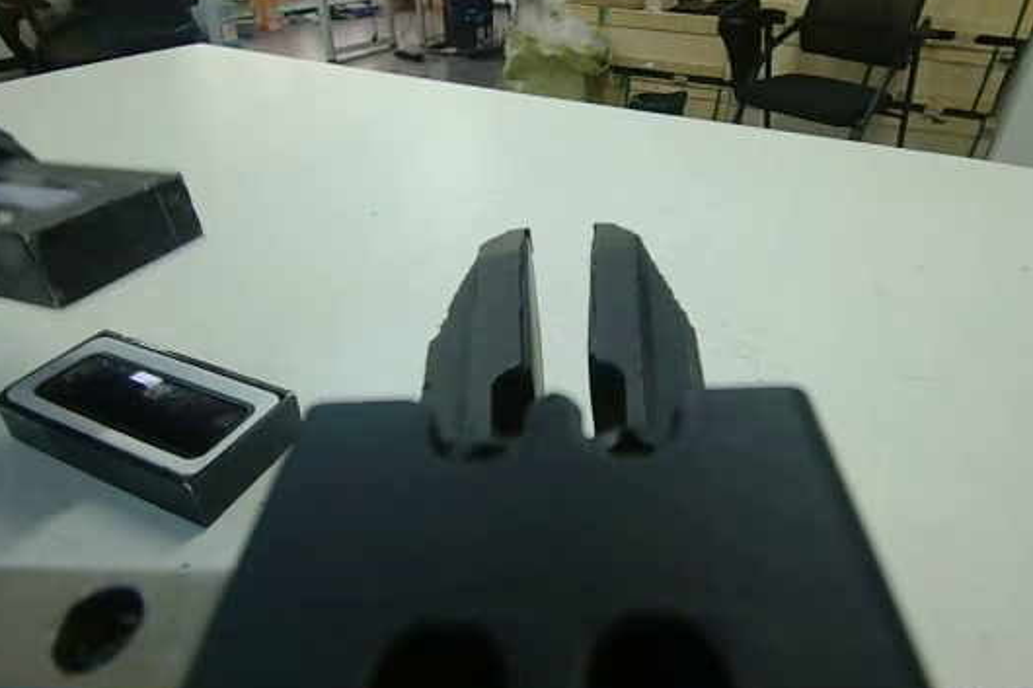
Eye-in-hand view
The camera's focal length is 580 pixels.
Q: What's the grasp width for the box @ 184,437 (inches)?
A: Just about 2.1 in.
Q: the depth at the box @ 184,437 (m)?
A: Roughly 0.205 m.
